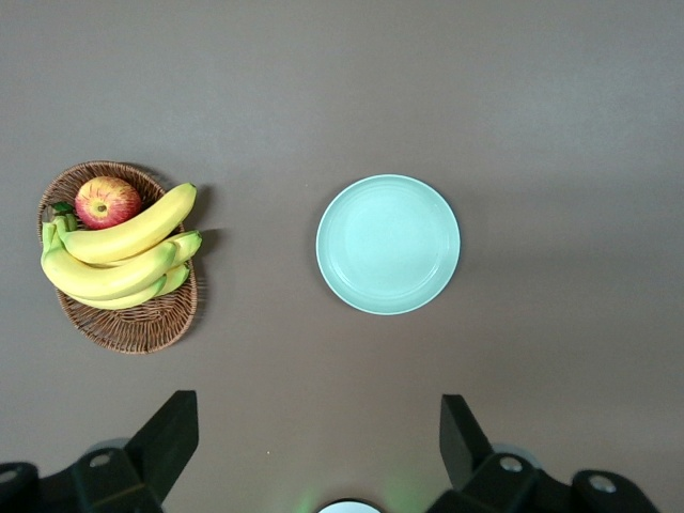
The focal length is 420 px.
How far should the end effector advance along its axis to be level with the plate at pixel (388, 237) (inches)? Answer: Estimated 17 in.
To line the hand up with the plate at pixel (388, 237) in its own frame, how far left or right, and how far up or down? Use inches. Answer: It's 3 in right and 2 in up in the gripper's frame.
